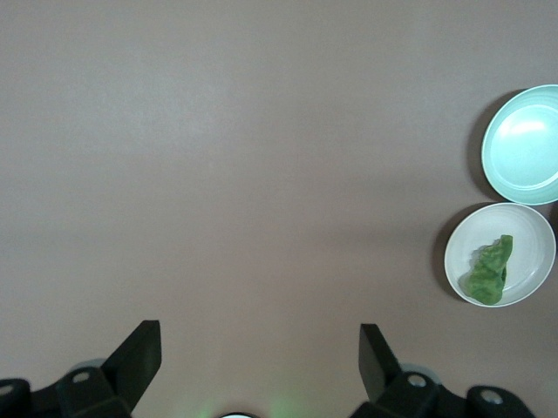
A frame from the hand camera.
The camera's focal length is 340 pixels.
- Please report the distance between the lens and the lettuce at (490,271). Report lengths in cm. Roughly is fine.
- 60 centimeters
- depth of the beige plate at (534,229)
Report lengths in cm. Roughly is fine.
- 60 centimeters
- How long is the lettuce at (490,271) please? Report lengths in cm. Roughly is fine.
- 11 centimeters
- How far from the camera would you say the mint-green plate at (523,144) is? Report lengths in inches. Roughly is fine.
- 23 inches
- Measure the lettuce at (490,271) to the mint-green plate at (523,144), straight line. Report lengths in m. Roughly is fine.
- 0.23 meters
